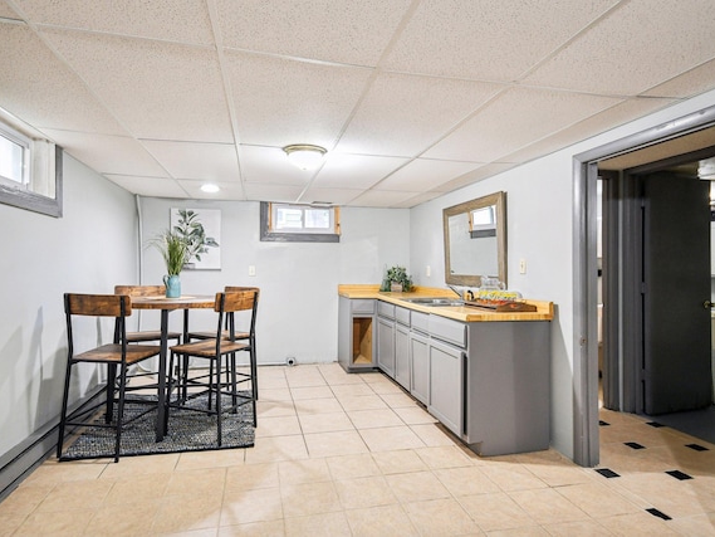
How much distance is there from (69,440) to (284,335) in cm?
262

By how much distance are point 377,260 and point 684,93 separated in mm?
3834

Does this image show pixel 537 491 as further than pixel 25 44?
Yes

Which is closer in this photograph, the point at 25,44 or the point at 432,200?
the point at 25,44

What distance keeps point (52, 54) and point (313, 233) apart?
382 centimetres

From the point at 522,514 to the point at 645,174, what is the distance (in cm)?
294

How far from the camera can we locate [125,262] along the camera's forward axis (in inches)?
173

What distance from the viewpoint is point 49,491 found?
2.27 meters

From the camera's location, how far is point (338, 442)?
2.99 metres

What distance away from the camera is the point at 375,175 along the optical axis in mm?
3681

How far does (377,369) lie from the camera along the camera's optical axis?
16.3 feet

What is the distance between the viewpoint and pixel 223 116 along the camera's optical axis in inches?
90.3

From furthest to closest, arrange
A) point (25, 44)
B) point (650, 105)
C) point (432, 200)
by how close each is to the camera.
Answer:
point (432, 200) > point (650, 105) > point (25, 44)

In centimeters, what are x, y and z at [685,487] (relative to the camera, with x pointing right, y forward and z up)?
(183, 242, -122)

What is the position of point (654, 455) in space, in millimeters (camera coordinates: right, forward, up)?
(1938, 2828, -1225)

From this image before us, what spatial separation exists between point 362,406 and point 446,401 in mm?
929

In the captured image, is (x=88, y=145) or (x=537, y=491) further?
(x=88, y=145)

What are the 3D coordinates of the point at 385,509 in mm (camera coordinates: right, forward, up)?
(139, 2161, -1221)

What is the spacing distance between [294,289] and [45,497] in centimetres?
333

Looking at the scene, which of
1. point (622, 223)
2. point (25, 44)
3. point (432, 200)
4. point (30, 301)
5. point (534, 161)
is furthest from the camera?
point (432, 200)

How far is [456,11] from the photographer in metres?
1.37

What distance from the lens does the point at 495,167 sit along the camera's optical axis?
339 centimetres

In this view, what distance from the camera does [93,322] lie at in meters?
3.50
